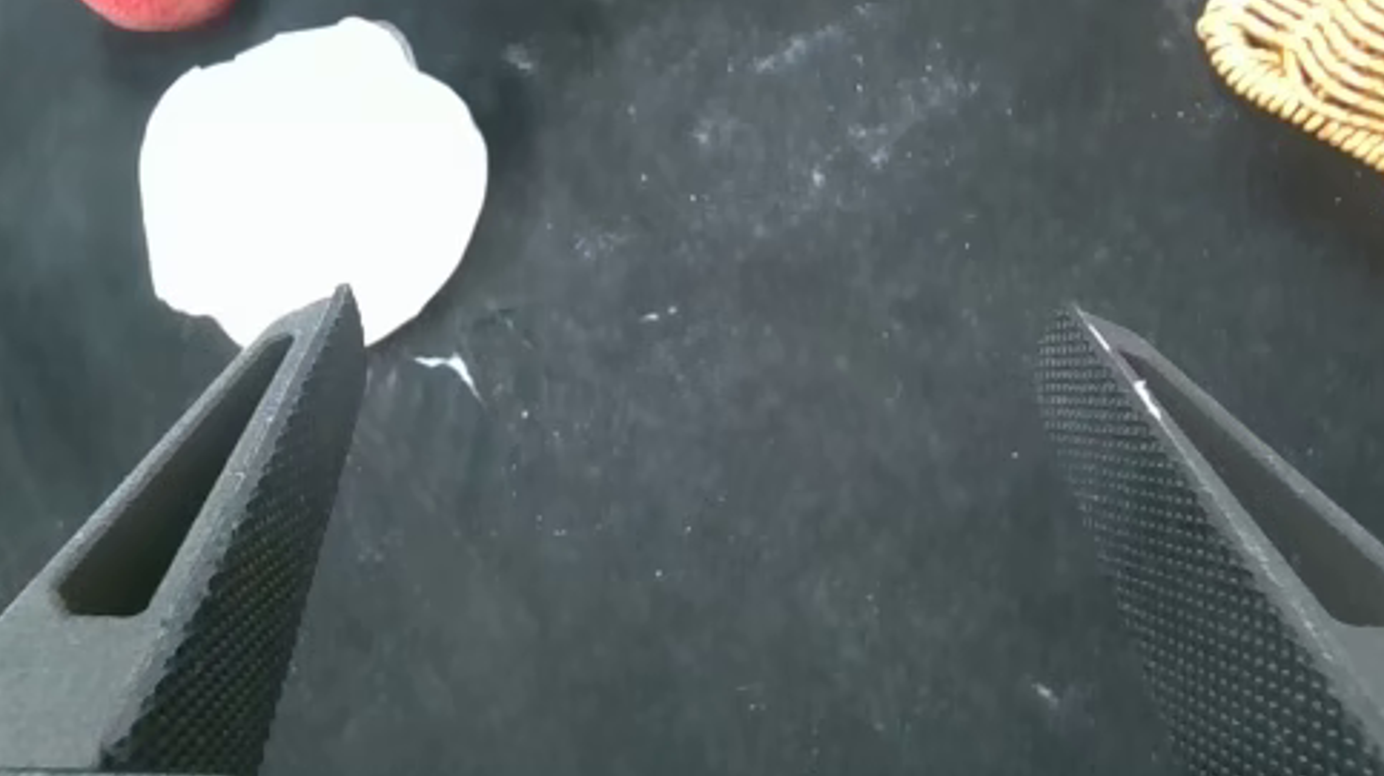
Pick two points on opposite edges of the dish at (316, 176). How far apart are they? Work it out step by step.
True span ~ 10.5 cm
Edge pixels: (141, 185), (485, 177)
Apparent span = sqrt((485 - 141)**2 + (185 - 177)**2) = 344 px
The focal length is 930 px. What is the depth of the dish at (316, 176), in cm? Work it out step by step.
Distance from the camera = focal length * true span / apparent span = 930 * 10.5 / 344 = 28.4 cm
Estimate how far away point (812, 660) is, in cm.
21.7
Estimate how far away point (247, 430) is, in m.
0.099
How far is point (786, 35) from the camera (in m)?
0.273
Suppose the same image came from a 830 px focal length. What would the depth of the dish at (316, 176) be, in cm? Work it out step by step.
Distance from the camera = focal length * true span / apparent span = 830 * 10.5 / 344 = 25.3 cm
